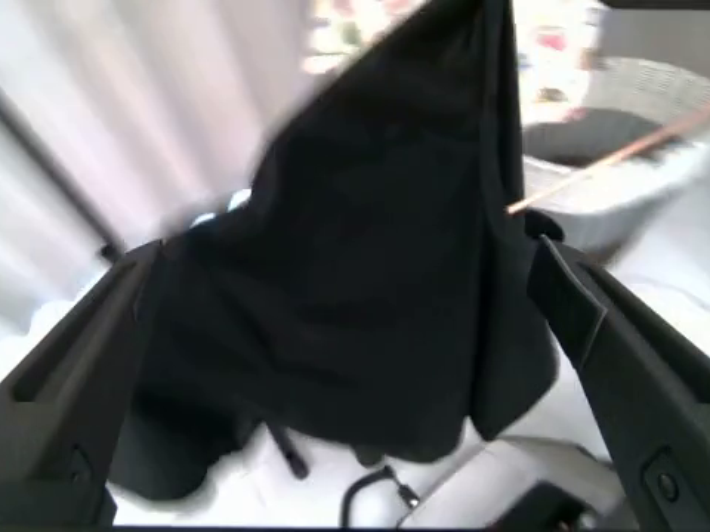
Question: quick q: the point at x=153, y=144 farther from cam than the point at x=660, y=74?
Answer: yes

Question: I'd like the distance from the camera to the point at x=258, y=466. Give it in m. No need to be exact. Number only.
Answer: 1.19

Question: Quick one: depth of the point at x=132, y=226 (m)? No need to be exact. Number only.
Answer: 1.55

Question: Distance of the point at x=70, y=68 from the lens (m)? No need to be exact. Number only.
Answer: 1.11

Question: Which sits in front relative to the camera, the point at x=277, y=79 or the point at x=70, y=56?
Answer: point at x=70, y=56

